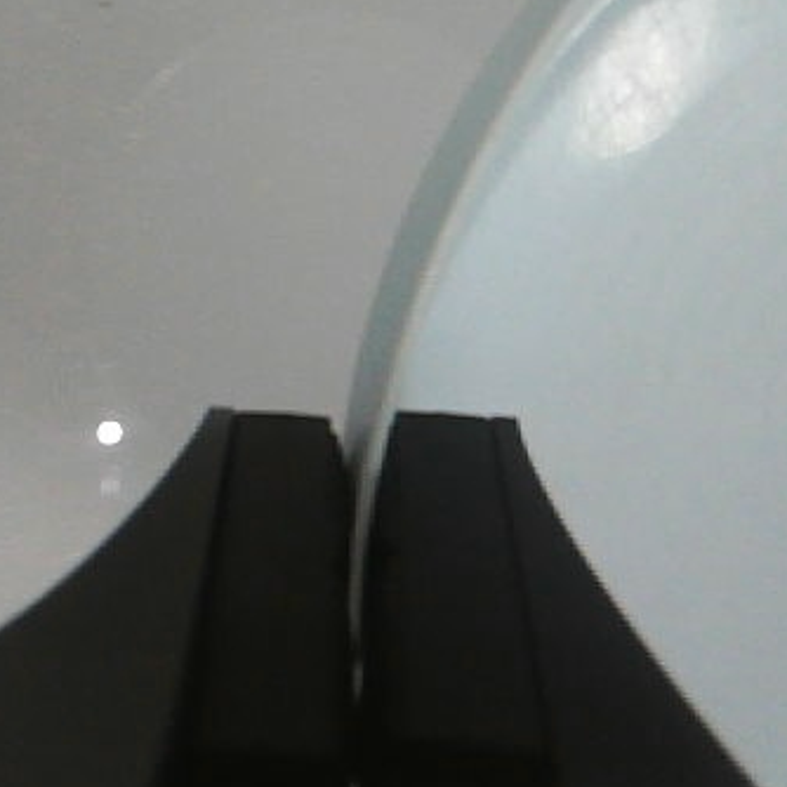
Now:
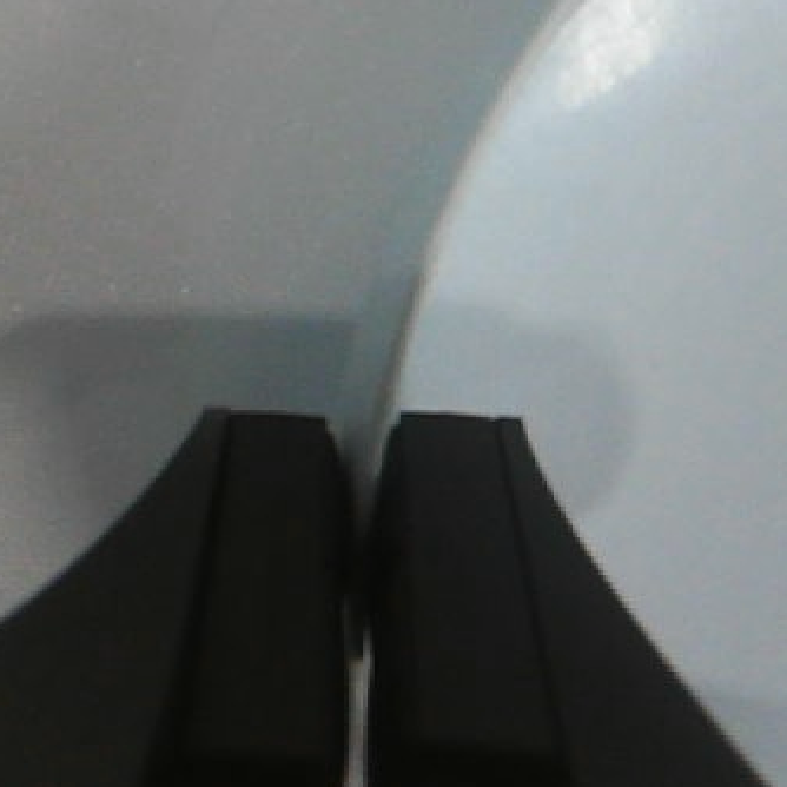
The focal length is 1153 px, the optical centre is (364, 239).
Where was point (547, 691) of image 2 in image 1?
on the gripper
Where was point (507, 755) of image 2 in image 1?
on the gripper
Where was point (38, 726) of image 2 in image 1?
on the gripper
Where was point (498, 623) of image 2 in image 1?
on the gripper
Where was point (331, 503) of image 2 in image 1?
on the gripper
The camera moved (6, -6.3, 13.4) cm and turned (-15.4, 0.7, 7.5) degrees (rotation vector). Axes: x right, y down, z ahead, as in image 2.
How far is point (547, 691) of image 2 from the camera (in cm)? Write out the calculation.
Same point in image 1: it moves with the camera, so can't triangulate
Depth by eye ≈ 7.7 cm
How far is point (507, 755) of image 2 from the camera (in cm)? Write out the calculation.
Same point in image 1: it moves with the camera, so can't triangulate
Depth by eye ≈ 7.1 cm
